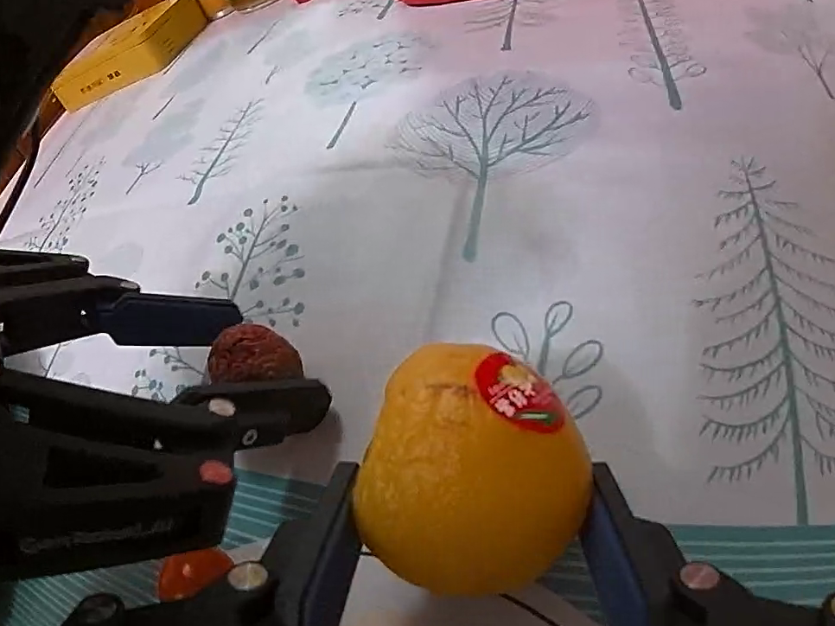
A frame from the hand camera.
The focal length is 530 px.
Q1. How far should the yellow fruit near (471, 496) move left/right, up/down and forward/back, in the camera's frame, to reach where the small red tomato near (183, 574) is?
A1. left 83 millimeters, down 39 millimeters and forward 32 millimeters

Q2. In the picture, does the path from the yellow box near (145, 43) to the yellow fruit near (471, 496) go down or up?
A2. down

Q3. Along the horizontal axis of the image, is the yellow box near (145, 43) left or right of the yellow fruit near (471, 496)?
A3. left

